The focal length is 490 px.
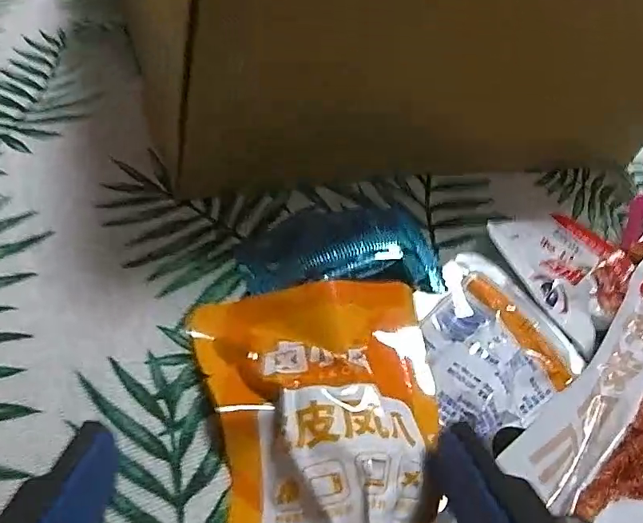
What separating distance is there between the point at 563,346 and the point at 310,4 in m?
0.133

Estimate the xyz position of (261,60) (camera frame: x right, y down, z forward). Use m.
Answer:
(-0.016, -0.058, 0.133)

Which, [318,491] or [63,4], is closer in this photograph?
[318,491]

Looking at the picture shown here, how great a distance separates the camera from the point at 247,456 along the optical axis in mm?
118

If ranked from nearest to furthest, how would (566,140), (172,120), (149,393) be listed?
(149,393)
(172,120)
(566,140)

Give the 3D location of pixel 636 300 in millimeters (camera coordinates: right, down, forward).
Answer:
(120, 12, 158)

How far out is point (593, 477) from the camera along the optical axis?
11.5 cm

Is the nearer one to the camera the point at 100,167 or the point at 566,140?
the point at 100,167

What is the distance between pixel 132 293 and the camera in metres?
0.143

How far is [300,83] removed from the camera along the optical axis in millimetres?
146

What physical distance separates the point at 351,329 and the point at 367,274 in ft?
0.072

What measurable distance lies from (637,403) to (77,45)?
0.969 feet

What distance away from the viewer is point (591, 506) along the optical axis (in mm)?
112

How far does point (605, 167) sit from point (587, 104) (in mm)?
91

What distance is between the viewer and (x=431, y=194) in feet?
0.696

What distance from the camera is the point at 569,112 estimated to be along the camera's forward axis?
21.4 cm

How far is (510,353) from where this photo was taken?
0.470ft

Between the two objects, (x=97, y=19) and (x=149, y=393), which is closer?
(x=149, y=393)

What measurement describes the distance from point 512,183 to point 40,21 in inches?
11.06

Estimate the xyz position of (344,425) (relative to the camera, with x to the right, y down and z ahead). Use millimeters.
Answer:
(6, 39, 113)

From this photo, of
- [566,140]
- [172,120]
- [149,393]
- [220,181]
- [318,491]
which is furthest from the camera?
[566,140]

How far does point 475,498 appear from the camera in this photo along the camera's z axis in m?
0.088
